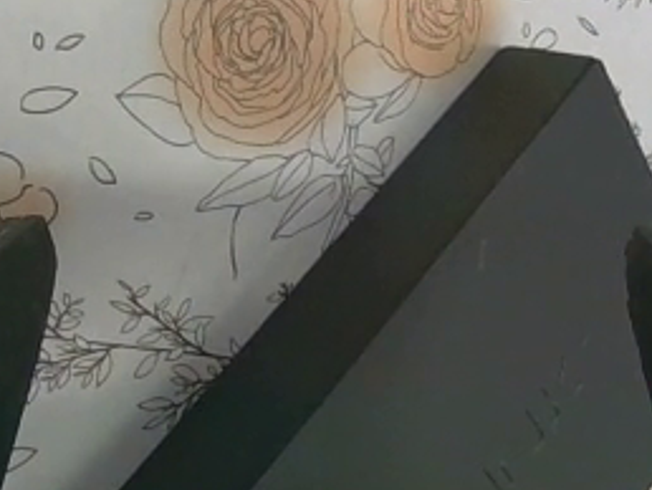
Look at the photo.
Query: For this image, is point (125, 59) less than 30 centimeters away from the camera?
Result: yep
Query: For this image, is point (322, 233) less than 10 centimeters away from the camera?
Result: nope
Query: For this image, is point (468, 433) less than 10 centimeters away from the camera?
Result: nope
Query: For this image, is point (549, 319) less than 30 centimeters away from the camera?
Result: yep
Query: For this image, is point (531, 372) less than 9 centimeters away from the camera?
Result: nope
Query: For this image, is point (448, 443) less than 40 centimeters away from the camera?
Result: yep
